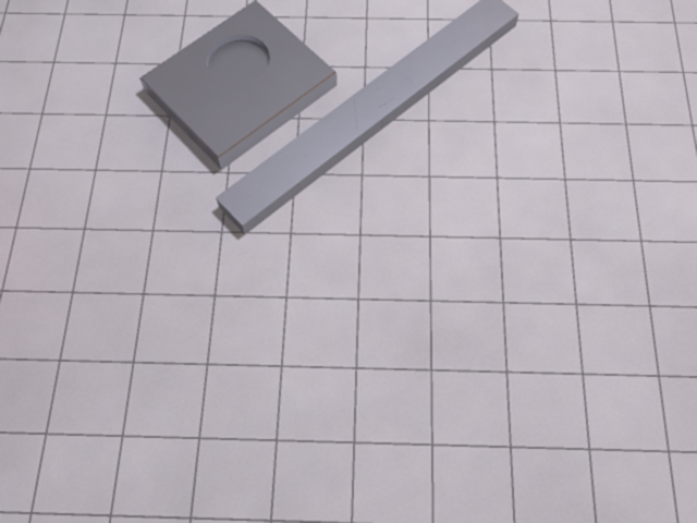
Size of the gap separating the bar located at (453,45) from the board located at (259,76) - 0.013 metres
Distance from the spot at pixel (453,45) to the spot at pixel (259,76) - 0.082 metres
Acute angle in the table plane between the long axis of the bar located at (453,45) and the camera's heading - 50 degrees
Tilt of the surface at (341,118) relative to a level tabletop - 0 degrees
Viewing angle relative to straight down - 26 degrees
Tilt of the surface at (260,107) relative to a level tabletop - 0 degrees
